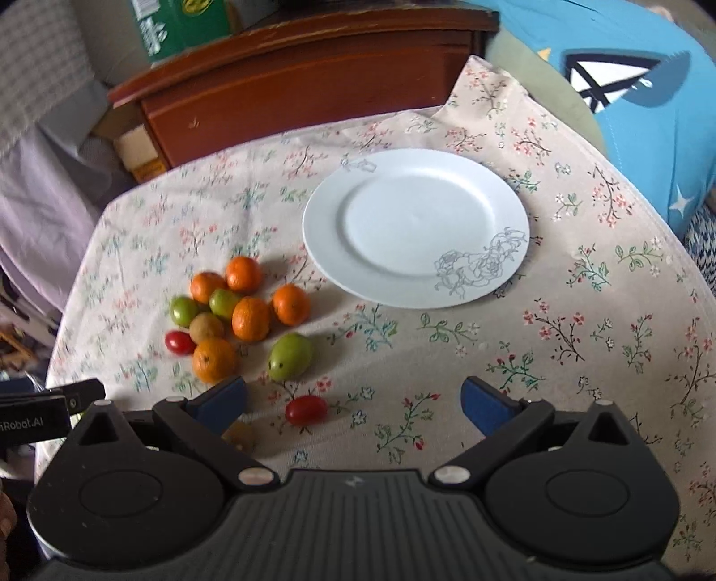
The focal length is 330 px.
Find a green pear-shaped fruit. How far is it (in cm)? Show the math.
Location: (291, 354)
Edges: (290, 333), (290, 379)
Span in the image = 379 - 333 = 46 px
True span ≈ 3.1 cm
Depth = focal length * true span / span in the image = 330 * 3.1 / 46 = 22.2 cm
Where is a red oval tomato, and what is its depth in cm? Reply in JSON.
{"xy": [307, 410], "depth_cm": 20.0}
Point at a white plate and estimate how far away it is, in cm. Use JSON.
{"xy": [411, 229], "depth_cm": 28.9}
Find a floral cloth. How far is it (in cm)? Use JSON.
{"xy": [607, 311], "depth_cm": 21.9}
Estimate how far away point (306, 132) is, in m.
0.395
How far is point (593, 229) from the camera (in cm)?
23.0
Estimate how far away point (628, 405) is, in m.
0.174
